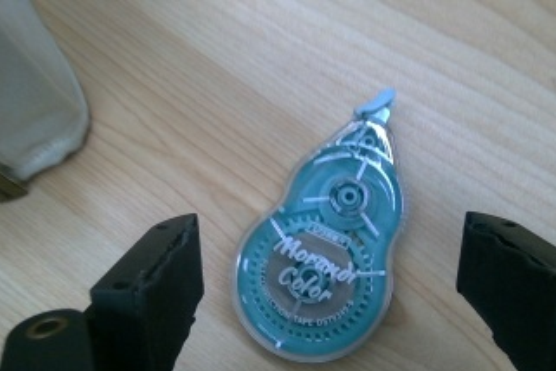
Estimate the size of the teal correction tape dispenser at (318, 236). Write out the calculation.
Physical size ~ 7.5 cm
Edges: (301, 361), (333, 137)
Size in pixels = sqrt((333 - 301)**2 + (361 - 137)**2) = 226 px
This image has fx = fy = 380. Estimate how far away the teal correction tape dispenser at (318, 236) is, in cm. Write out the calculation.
Distance = focal length * physical size / size in pixels = 380 * 7.5 / 226 = 12.6 cm
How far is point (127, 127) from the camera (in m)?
0.141
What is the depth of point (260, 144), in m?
0.138
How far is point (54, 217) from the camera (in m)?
0.137
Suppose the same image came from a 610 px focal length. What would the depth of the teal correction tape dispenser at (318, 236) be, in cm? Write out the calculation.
Distance = focal length * physical size / size in pixels = 610 * 7.5 / 226 = 20.2 cm
